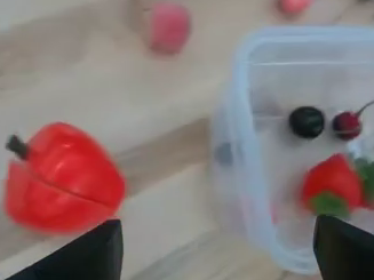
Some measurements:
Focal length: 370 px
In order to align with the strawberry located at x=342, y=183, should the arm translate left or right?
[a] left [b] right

b

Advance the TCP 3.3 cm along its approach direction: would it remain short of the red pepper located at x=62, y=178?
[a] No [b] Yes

b

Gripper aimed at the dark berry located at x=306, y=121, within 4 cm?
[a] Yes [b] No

b

